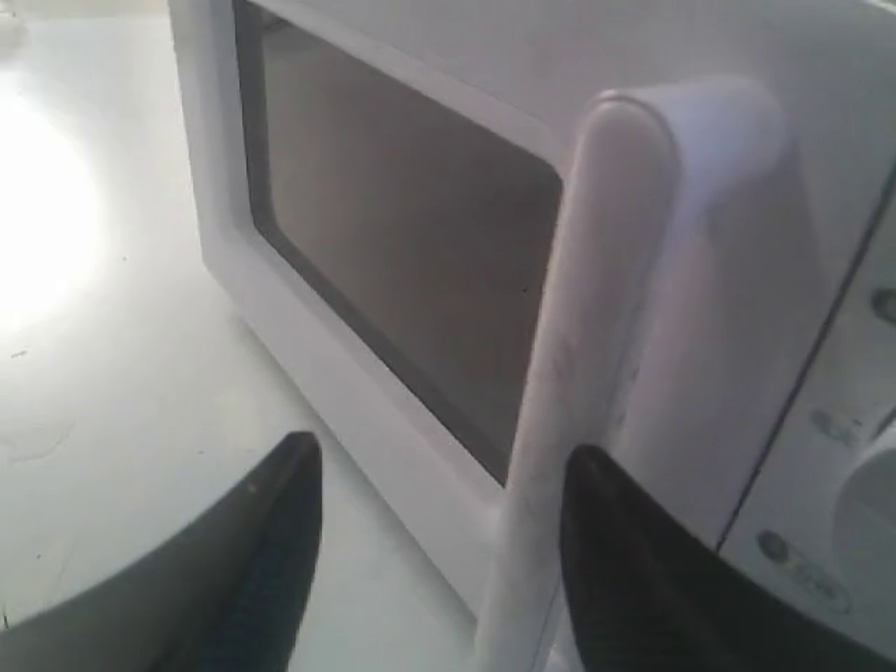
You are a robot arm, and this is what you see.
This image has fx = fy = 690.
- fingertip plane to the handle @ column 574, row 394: 0.4 inches
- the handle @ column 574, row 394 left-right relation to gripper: right
